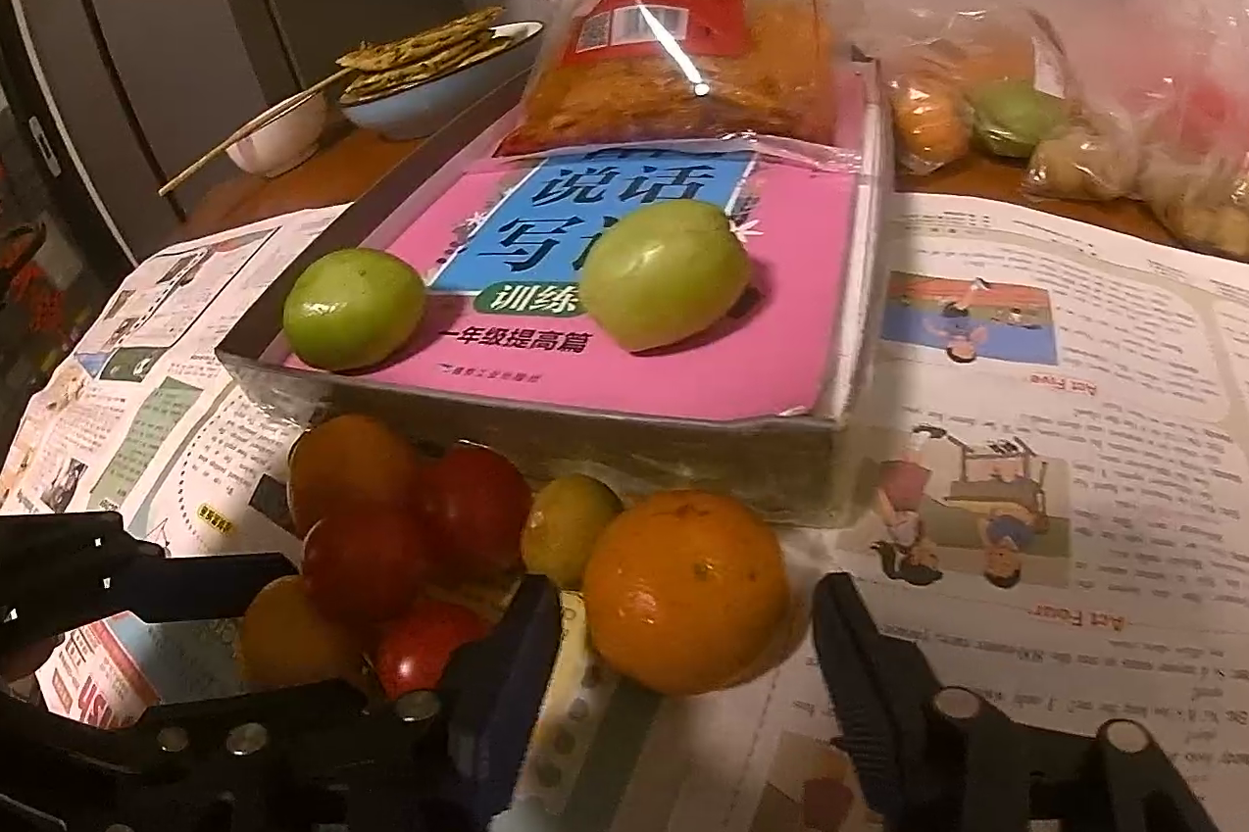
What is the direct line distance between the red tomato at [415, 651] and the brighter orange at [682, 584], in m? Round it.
0.06 metres
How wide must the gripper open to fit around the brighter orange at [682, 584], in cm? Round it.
4 centimetres
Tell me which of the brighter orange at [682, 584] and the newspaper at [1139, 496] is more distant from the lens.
The newspaper
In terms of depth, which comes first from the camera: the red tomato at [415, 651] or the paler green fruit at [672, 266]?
The red tomato
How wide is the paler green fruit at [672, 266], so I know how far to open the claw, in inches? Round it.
2 inches
